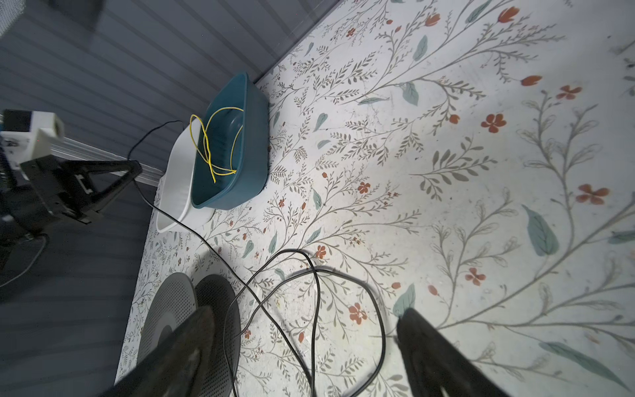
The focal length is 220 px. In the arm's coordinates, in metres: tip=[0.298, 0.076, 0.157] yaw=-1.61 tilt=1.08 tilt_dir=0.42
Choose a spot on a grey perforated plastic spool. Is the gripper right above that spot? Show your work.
Grey perforated plastic spool: pixel (173, 306)
Spot straight below the gripper: (409, 312)
Offset right in the picture ≈ -0.332 m
Offset up in the picture ≈ 0.007 m
Picture right, in the arm's axes = (cos(yaw), sin(yaw)) = (cos(-1.61), sin(-1.61)) = (-0.039, -0.999)
Picture up, in the arm's axes = (-sin(yaw), cos(yaw)) = (0.999, -0.039)
Move = offset right * picture right + offset up * picture up = -0.332 * (-0.039, -0.999) + 0.007 * (0.999, -0.039) = (0.020, 0.331) m
Goal = tip + move = (0.298, 0.076) + (0.020, 0.331) = (0.318, 0.407) m
Distance to move = sqrt(0.020^2 + 0.331^2) = 0.332 m
Lined up (within 0.02 m)? 0.332 >= 0.02, so no
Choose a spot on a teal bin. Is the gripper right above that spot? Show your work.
Teal bin: pixel (223, 195)
Spot straight below the gripper: (409, 312)
Offset right in the picture ≈ -0.232 m
Offset up in the picture ≈ 0.155 m
Picture right, in the arm's axes = (cos(yaw), sin(yaw)) = (cos(-1.61), sin(-1.61)) = (-0.039, -0.999)
Picture up, in the arm's axes = (-sin(yaw), cos(yaw)) = (0.999, -0.039)
Move = offset right * picture right + offset up * picture up = -0.232 * (-0.039, -0.999) + 0.155 * (0.999, -0.039) = (0.164, 0.226) m
Goal = tip + move = (0.298, 0.076) + (0.164, 0.226) = (0.462, 0.302) m
Distance to move = sqrt(0.164^2 + 0.226^2) = 0.279 m
Lined up (within 0.02 m)? 0.279 >= 0.02, so no
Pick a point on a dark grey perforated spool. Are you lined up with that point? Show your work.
Dark grey perforated spool: pixel (215, 291)
Spot straight below the gripper: (409, 312)
Offset right in the picture ≈ -0.325 m
Offset up in the picture ≈ 0.029 m
Picture right, in the arm's axes = (cos(yaw), sin(yaw)) = (cos(-1.61), sin(-1.61)) = (-0.039, -0.999)
Picture up, in the arm's axes = (-sin(yaw), cos(yaw)) = (0.999, -0.039)
Move = offset right * picture right + offset up * picture up = -0.325 * (-0.039, -0.999) + 0.029 * (0.999, -0.039) = (0.042, 0.324) m
Goal = tip + move = (0.298, 0.076) + (0.042, 0.324) = (0.340, 0.400) m
Distance to move = sqrt(0.042^2 + 0.324^2) = 0.327 m
Lined up (within 0.02 m)? 0.327 >= 0.02, so no
